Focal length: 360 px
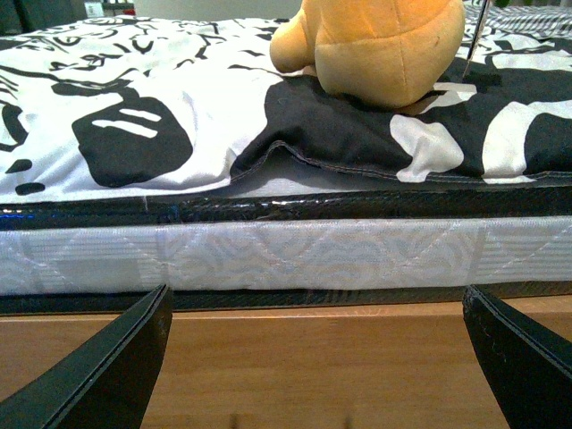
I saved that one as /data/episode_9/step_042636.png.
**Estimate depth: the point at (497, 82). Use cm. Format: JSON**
{"answer_cm": 30.9}

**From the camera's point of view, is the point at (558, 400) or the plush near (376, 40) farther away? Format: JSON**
{"answer": "plush near (376, 40)"}

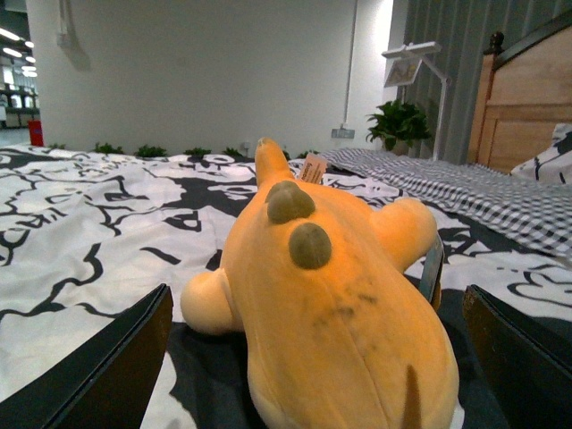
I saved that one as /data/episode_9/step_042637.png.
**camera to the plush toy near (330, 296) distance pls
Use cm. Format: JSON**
{"answer_cm": 13.4}

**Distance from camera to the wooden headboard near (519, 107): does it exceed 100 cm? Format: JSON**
{"answer": true}

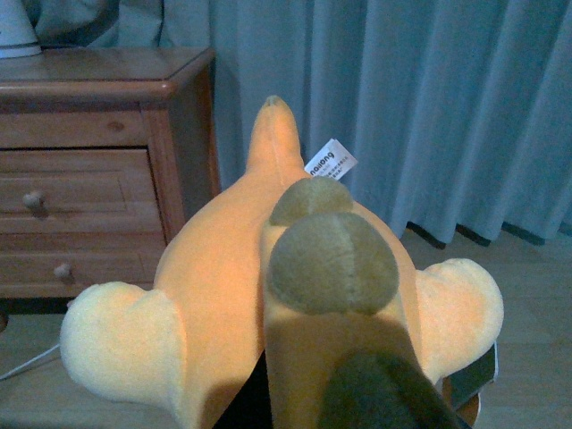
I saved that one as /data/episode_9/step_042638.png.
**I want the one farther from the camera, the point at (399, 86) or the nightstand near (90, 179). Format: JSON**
{"answer": "point at (399, 86)"}

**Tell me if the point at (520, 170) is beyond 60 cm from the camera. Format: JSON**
{"answer": true}

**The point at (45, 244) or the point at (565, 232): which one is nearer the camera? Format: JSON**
{"answer": "point at (45, 244)"}

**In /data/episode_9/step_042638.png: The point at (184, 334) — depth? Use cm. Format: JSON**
{"answer_cm": 11.3}

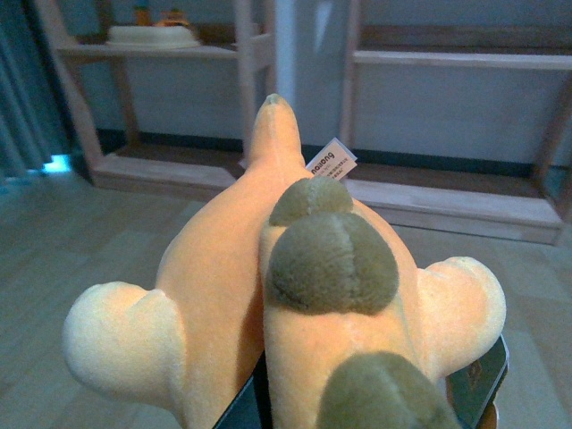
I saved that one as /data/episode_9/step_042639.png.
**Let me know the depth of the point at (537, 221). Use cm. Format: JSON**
{"answer_cm": 94.8}

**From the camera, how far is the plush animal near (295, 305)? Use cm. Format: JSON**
{"answer_cm": 6.5}

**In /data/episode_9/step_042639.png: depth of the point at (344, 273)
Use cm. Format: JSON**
{"answer_cm": 6.2}

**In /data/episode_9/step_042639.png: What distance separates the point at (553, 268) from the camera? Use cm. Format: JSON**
{"answer_cm": 87.5}

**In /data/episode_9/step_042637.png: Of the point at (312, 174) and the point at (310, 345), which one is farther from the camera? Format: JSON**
{"answer": "point at (312, 174)"}

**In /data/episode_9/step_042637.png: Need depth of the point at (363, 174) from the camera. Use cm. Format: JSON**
{"answer_cm": 105.6}

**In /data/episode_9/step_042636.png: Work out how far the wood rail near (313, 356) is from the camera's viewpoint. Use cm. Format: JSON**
{"answer_cm": 26.2}

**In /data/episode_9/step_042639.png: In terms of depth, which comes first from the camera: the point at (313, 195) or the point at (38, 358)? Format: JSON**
{"answer": "point at (313, 195)"}

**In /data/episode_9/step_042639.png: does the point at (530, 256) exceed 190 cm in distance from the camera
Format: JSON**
{"answer": false}

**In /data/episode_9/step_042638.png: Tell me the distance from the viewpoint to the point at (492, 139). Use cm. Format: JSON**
{"answer_cm": 83.9}

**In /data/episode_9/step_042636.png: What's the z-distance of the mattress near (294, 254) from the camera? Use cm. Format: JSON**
{"answer_cm": 23.7}

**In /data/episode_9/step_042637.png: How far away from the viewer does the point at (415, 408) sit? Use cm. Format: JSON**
{"answer_cm": 12.8}

